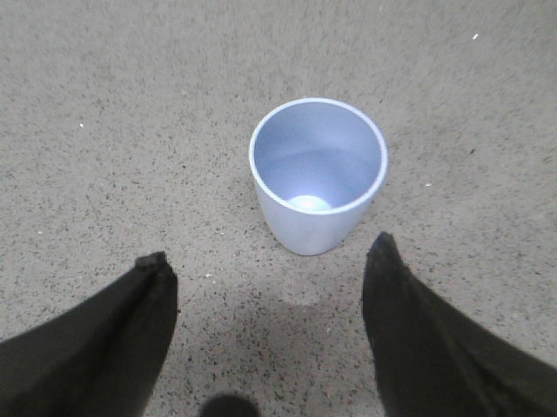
depth of pixel (340, 84) (metres)	0.403
additional distance pixel (492, 116) beyond pixel (289, 263) (metres)	0.064
pixel (423, 156) ↔ pixel (206, 374) distance (metres)	0.241
camera-to-pixel (206, 374) distance (metres)	0.283
pixel (423, 156) camera depth (metres)	0.364
spatial distance pixel (289, 263) to pixel (340, 84) (metres)	0.183
